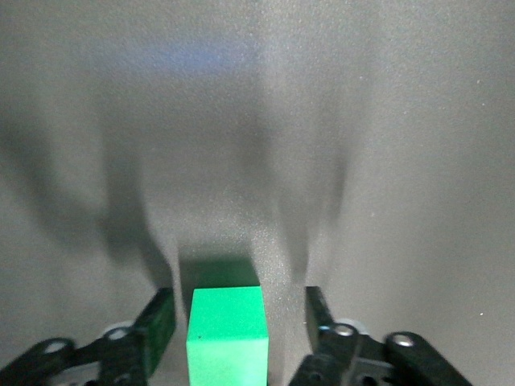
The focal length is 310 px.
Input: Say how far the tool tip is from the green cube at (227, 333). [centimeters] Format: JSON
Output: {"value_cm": 3.5}
